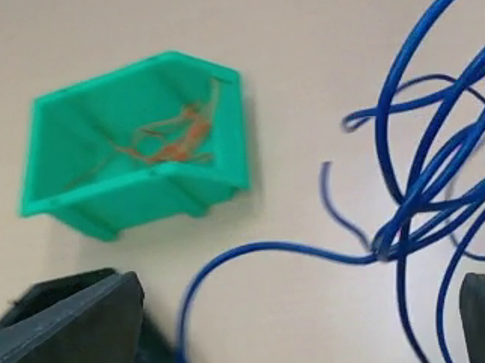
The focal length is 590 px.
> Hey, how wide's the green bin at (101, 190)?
Edge to edge, the green bin at (101, 190) spans 0.131m.
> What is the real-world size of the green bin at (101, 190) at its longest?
The real-world length of the green bin at (101, 190) comes to approximately 0.186m.
